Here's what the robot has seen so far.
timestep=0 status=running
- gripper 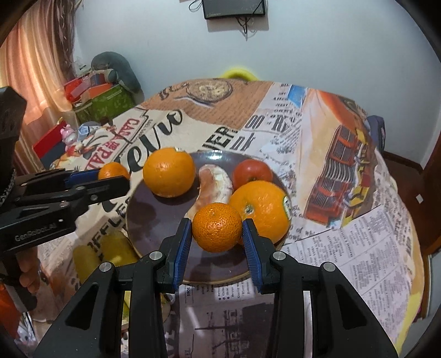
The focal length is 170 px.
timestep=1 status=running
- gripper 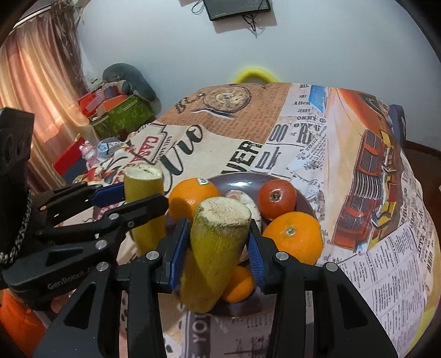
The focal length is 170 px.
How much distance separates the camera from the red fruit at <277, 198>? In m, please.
0.173 metres
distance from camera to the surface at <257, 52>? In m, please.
0.860 metres
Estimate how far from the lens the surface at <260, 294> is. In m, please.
0.136 metres
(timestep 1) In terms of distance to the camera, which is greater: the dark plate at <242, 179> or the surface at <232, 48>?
the surface at <232, 48>
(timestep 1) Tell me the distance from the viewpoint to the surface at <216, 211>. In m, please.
0.101 metres
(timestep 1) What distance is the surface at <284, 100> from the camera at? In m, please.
0.375 metres
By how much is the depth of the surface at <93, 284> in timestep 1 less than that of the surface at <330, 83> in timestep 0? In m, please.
0.785 metres
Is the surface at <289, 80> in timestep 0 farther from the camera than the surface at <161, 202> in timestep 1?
yes
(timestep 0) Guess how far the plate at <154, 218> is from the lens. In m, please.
0.195 metres
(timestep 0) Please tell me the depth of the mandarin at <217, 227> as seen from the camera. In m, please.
0.106 metres
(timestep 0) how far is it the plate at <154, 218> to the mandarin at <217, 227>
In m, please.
0.117 metres
